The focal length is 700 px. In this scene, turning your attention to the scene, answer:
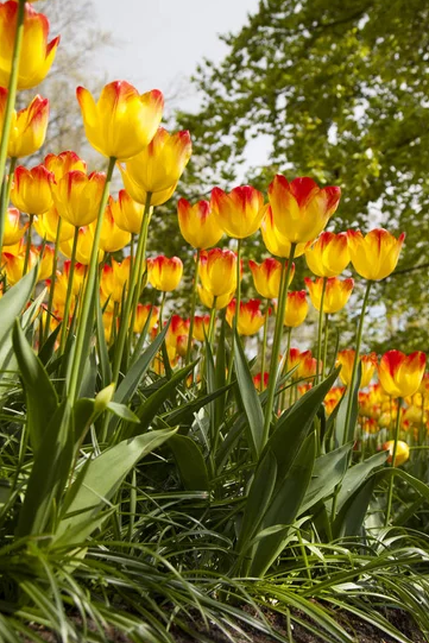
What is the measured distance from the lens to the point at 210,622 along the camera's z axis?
50.0 inches

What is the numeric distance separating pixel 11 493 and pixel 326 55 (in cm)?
877

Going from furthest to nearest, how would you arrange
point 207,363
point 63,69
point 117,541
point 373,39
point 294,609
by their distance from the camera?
point 63,69 > point 373,39 > point 207,363 > point 294,609 > point 117,541

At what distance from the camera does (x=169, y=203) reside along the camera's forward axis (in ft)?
28.1

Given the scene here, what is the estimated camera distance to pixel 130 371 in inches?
57.2

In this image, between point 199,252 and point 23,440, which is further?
point 199,252

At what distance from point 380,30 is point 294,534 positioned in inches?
301

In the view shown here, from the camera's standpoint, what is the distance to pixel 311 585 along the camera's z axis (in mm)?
1564

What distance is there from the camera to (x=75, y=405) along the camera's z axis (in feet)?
3.49

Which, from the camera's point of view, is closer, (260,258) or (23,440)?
(23,440)

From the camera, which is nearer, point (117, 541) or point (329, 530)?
point (117, 541)

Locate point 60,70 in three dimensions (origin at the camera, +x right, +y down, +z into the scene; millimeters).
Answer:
(-3304, -5363, 14982)

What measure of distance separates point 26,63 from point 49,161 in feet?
1.95

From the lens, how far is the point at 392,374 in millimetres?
2096

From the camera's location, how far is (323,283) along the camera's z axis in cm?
200

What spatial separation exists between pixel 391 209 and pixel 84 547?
8.00m

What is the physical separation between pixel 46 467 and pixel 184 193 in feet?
26.0

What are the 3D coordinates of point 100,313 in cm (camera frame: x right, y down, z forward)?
(-26, -2, 161)

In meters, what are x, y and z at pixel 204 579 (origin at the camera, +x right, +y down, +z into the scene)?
(-0.02, 0.49, 1.30)

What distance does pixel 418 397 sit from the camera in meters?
4.18

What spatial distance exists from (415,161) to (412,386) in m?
6.25

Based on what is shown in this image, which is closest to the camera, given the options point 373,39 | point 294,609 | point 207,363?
point 294,609

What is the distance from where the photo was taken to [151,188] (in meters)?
1.47
